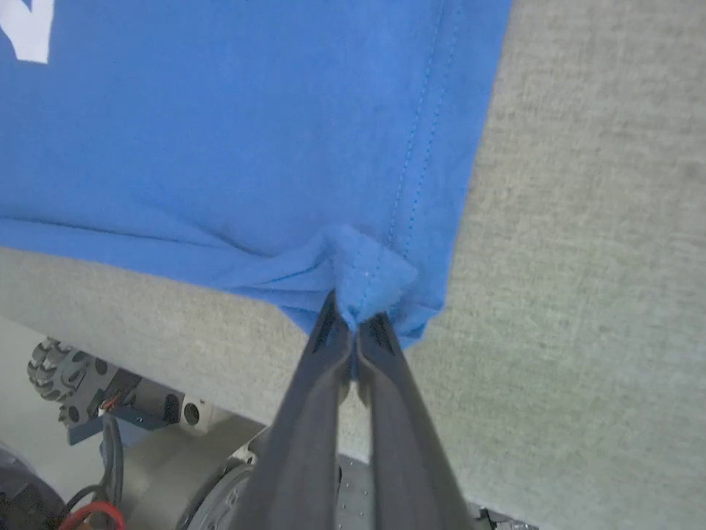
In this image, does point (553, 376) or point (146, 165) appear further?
point (146, 165)

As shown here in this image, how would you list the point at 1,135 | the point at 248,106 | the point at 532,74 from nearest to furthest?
the point at 532,74 < the point at 248,106 < the point at 1,135

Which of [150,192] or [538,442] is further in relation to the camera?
[150,192]

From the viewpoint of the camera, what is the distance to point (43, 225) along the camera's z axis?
0.528 feet

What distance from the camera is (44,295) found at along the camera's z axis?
18.3 centimetres

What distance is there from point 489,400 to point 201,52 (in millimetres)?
147

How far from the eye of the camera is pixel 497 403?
109 millimetres

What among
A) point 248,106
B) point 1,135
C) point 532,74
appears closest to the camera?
point 532,74

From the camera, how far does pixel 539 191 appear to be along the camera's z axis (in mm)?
98

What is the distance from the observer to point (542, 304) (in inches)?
4.02

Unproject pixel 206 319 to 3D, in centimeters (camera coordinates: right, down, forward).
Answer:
(-6.0, 2.2, 14.8)

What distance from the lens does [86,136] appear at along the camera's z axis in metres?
0.144

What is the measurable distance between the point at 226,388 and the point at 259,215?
0.076 m

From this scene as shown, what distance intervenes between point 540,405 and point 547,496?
0.028m

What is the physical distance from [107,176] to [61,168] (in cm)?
3.1

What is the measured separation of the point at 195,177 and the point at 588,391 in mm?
140

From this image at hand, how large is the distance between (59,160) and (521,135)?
0.597ft

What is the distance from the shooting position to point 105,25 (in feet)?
0.443

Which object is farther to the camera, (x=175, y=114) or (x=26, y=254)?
(x=26, y=254)

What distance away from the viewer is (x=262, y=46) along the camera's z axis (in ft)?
0.377

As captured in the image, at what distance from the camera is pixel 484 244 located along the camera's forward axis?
105mm

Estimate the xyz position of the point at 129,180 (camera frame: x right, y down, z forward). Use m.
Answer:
(-0.087, -0.033, 0.138)

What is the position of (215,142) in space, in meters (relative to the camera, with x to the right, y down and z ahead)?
(-0.047, -0.042, 0.124)
